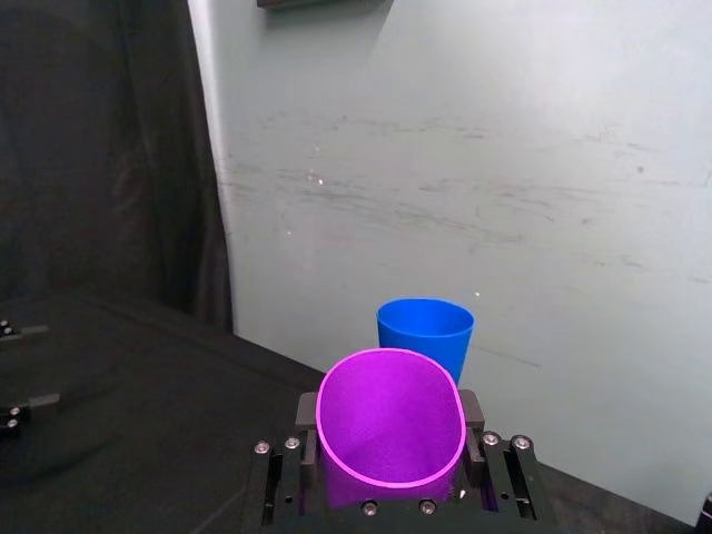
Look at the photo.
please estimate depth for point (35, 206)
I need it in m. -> 0.715 metres
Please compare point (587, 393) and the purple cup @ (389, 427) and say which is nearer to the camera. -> the purple cup @ (389, 427)
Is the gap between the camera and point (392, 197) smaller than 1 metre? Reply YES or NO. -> YES
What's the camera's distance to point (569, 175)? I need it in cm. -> 56.3 centimetres
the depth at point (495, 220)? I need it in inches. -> 25.1 inches
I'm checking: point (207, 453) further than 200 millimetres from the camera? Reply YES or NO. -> YES
